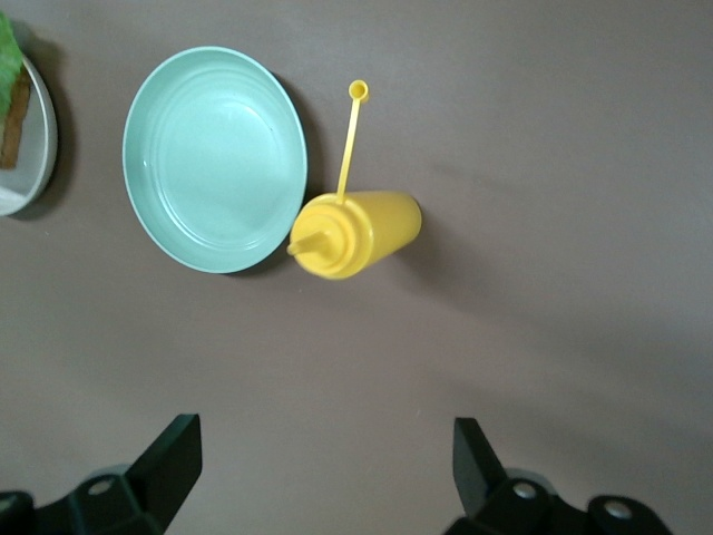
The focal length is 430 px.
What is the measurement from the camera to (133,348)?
493mm

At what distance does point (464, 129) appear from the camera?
334mm

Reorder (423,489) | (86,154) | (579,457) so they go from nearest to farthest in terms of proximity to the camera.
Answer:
(579,457), (423,489), (86,154)

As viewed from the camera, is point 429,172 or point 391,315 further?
point 391,315

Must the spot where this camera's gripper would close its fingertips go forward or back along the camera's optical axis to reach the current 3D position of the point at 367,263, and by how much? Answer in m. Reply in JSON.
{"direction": "forward", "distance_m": 0.072}

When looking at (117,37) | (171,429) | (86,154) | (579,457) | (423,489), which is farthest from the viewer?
(86,154)

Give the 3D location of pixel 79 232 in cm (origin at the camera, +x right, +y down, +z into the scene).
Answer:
(-32.1, -4.2, 49.0)

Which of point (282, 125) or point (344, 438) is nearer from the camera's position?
point (282, 125)

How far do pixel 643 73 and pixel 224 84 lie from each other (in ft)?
1.09

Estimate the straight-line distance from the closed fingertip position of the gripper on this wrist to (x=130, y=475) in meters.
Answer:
0.07

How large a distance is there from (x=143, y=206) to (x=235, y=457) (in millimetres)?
283

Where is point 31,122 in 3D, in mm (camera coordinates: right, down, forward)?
(-364, -164, 475)

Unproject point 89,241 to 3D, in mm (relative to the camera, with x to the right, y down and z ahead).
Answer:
(-307, -32, 487)

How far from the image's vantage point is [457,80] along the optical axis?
33.0cm

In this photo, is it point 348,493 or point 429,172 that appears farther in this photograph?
point 348,493

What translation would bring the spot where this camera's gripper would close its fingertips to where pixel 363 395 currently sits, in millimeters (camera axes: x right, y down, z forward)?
(15, 58, 240)

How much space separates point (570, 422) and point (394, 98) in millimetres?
298

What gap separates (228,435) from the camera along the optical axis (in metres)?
0.47

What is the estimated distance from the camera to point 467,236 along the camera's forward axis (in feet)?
1.14

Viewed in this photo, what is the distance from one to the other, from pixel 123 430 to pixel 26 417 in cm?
17.4

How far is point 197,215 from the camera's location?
42.4 cm

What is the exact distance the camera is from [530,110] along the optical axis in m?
0.32

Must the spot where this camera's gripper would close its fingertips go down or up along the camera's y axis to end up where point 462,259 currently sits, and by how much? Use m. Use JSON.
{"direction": "up", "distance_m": 0.068}

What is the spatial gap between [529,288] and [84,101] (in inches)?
19.01

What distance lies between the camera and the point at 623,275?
0.32 meters

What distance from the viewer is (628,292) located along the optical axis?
1.035 feet

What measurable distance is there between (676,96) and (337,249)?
0.26 metres
